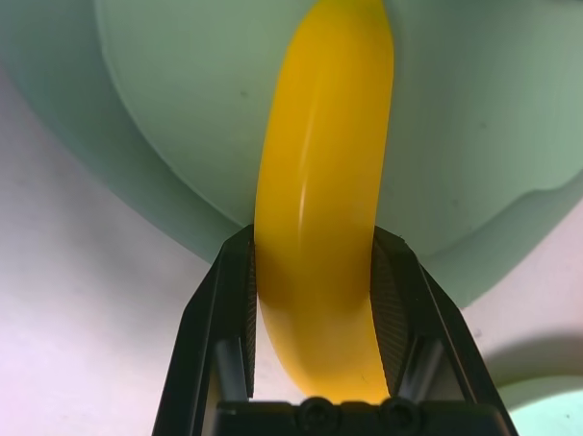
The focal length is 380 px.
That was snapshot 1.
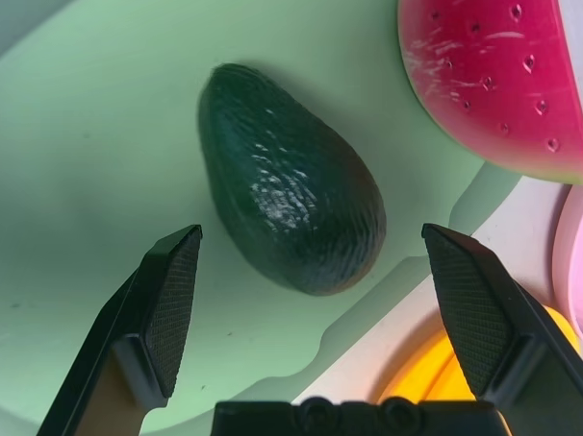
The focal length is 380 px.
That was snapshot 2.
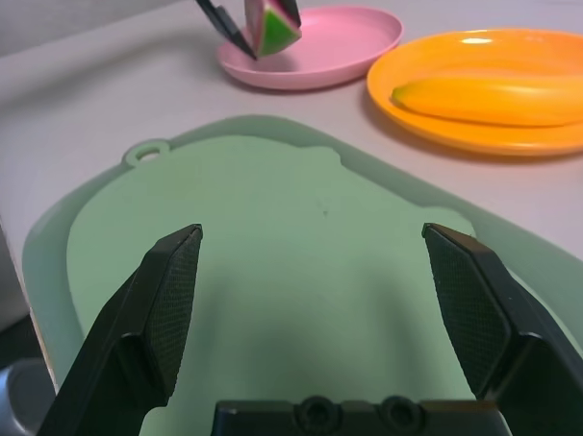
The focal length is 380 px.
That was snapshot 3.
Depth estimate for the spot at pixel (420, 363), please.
6.4 inches
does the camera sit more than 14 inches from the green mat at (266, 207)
no
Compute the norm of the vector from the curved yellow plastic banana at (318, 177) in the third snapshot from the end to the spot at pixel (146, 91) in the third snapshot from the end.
2.6 inches
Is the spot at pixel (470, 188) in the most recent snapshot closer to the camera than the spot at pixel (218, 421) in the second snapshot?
no
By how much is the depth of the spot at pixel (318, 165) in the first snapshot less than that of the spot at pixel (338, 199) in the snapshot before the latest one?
1.4 inches
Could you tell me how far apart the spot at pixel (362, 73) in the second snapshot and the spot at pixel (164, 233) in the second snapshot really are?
4.5 inches
